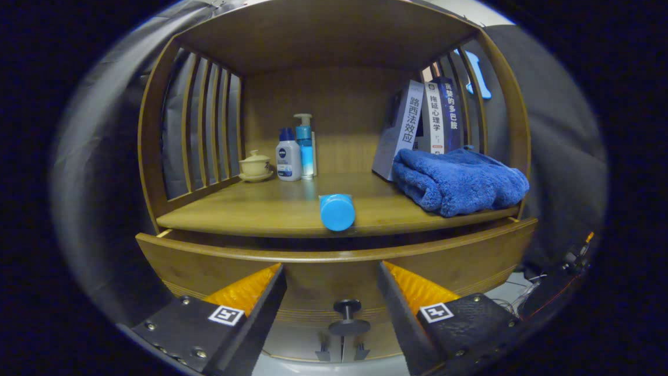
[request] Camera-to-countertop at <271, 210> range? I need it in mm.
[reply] 235 mm
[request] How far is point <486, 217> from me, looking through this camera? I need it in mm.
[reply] 176 mm
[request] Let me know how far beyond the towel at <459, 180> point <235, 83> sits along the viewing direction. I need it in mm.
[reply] 255 mm
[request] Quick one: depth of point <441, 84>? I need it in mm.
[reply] 304 mm
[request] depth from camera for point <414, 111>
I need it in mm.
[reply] 328 mm
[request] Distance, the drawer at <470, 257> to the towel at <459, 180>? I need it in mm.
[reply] 93 mm
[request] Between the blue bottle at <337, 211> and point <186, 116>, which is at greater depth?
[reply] point <186, 116>
